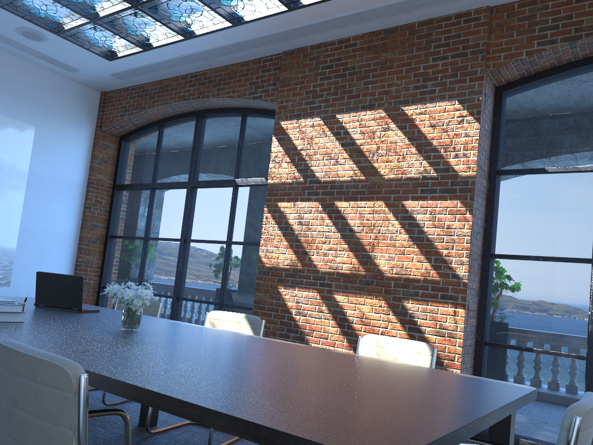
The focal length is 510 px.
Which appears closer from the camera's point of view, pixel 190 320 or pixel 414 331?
pixel 414 331

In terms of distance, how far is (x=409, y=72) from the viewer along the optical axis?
5188 mm

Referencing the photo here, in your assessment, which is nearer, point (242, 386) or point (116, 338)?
point (242, 386)

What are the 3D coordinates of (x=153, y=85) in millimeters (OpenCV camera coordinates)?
(-2118, -2336, 7615)

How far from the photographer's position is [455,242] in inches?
184

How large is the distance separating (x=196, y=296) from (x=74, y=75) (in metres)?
3.85

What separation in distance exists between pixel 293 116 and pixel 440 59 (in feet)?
5.76

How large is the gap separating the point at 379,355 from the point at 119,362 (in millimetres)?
1895

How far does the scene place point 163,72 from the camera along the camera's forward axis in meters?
7.25

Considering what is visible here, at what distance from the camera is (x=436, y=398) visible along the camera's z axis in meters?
2.00

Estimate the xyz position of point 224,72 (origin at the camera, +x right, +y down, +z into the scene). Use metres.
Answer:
(-0.94, -2.25, 6.78)

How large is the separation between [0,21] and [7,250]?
3.01m

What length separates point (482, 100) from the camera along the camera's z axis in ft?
15.6

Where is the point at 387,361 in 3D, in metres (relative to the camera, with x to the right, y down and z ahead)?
(0.53, 0.69, 2.99)

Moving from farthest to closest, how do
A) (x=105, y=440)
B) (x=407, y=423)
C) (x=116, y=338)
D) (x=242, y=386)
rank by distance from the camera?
(x=105, y=440), (x=116, y=338), (x=242, y=386), (x=407, y=423)

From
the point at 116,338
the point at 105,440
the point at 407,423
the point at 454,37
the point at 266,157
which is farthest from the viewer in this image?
the point at 266,157

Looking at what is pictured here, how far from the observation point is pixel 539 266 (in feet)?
15.4

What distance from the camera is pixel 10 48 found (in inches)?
277

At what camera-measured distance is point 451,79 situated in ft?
16.1

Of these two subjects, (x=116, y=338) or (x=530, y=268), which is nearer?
(x=116, y=338)

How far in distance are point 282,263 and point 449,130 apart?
2260 mm

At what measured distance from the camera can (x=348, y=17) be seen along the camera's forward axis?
17.3 feet

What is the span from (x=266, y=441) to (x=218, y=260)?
5775 millimetres
